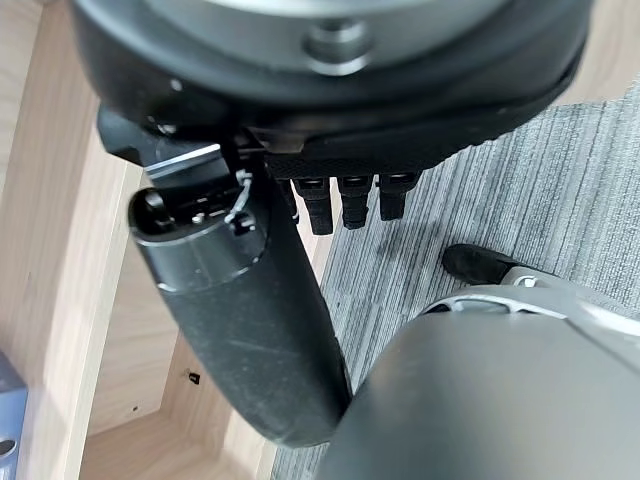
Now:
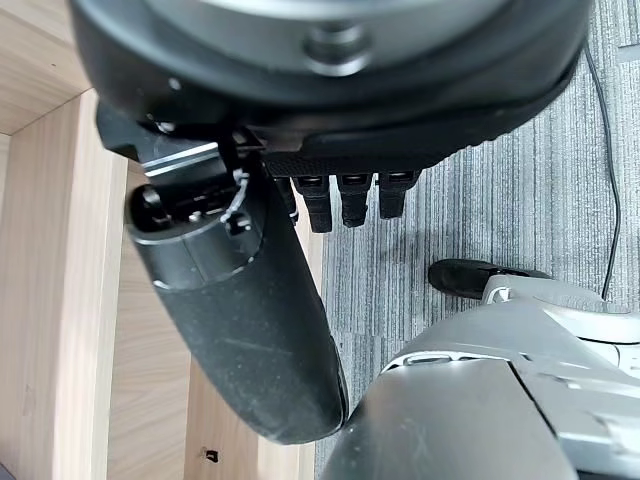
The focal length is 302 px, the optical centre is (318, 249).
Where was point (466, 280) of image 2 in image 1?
[479, 269]
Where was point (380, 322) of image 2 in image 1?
[382, 291]
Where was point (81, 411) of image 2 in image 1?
[83, 308]
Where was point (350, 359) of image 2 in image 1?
[343, 320]
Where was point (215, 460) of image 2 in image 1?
[196, 383]
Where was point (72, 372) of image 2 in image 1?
[79, 269]
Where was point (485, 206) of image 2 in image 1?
[521, 199]
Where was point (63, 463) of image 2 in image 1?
[57, 353]
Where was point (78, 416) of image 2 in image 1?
[79, 312]
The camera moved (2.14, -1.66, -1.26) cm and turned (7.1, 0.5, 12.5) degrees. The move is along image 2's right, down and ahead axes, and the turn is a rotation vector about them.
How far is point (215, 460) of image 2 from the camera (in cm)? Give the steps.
Same point in image 1: (196, 383)
Lens distortion: small
With the camera's turn undone = (196, 383) rotated by (-7.1, -0.5, -12.5) degrees = (223, 457)
Disparity in x = 223 − 215 = 8 px, too small to triangulate
Estimated depth ≈ 64.8 cm
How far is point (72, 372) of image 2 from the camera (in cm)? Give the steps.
Same point in image 1: (79, 269)
Lens distortion: small
With the camera's turn undone = (79, 269) rotated by (-7.1, -0.5, -12.5) degrees = (83, 361)
Disparity in x = 83 − 72 = 11 px
Pixels from centre = 83 − 318 = -235 px
Depth = (focal length × move right − pixels from centre × move ahead) ÷ disparity = (302 × 2.14 − (-235) × (-1.26)) ÷ 11 = (646.28 − 296.1) ÷ 11 = 350.18 ÷ 11 = 31.8 cm
